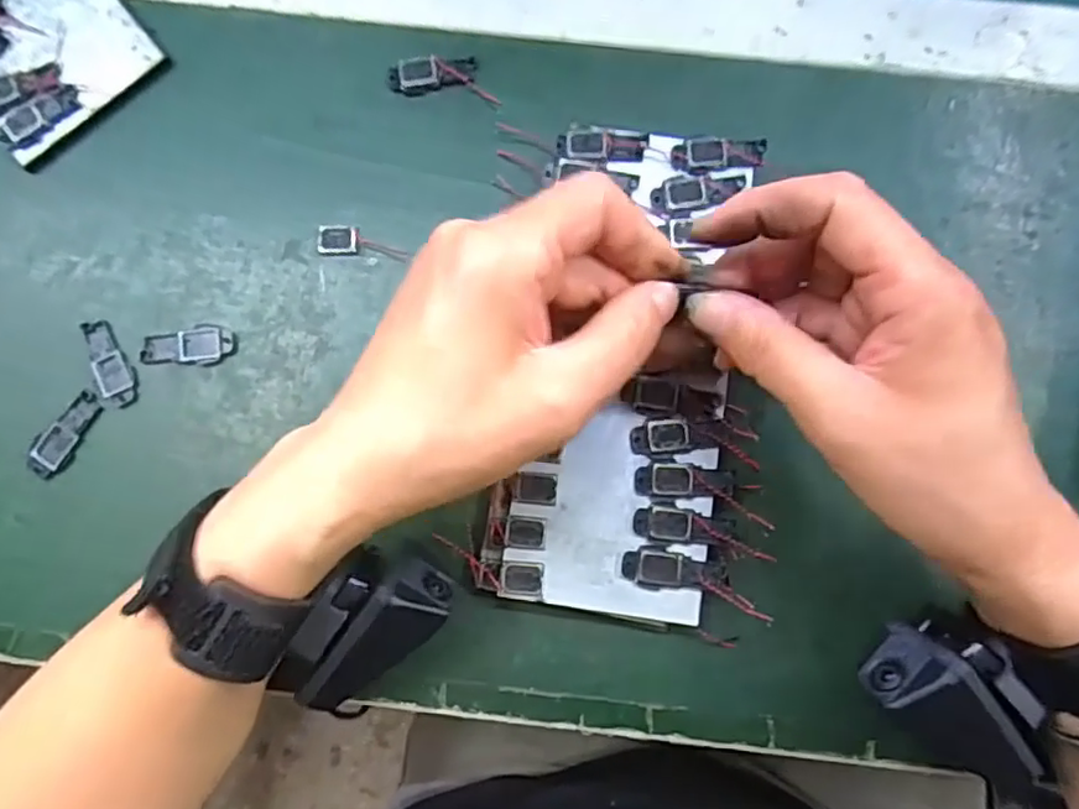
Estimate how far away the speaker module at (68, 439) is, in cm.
31.5
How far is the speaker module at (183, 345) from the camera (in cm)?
32.0
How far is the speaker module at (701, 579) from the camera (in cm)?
28.8
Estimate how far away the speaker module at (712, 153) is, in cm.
31.2
